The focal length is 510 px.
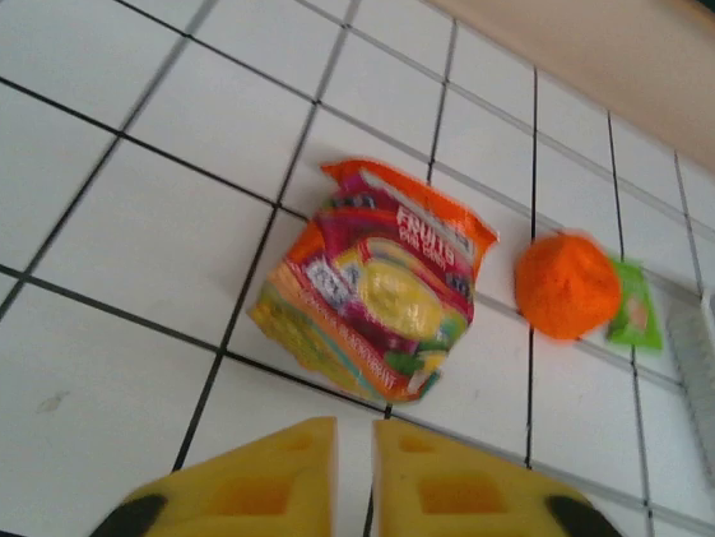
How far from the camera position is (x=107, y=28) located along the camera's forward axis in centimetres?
31.4

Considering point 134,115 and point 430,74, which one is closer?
point 134,115

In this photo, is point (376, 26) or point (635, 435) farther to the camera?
point (376, 26)

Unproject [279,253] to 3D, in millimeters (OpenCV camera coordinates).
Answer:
(-46, -9, 299)

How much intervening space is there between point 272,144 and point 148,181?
86 mm

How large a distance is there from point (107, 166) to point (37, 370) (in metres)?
0.116

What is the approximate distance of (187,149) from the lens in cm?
30.3

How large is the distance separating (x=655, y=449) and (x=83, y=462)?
0.368m

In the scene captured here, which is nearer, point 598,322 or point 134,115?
point 134,115

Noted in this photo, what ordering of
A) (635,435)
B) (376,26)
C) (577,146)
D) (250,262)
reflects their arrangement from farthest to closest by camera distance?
(577,146), (376,26), (635,435), (250,262)

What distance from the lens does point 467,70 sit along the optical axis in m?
0.467

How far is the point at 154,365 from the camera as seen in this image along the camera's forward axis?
24.3 centimetres

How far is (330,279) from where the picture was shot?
0.259 metres

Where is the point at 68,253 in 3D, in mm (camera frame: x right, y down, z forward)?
(-145, -8, 247)

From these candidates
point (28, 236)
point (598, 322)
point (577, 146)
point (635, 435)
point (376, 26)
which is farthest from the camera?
point (577, 146)

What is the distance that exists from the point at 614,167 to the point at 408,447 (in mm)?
515

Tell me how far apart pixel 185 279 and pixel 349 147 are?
0.516ft

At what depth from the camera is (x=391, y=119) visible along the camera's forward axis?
15.49 inches

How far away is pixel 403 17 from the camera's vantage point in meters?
0.461

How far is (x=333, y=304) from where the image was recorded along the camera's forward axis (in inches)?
10.21

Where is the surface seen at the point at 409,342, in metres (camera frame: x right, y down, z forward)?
(0.028, 0.039, 0.270)

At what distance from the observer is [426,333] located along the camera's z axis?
272mm

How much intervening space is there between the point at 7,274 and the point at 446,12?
44.9cm
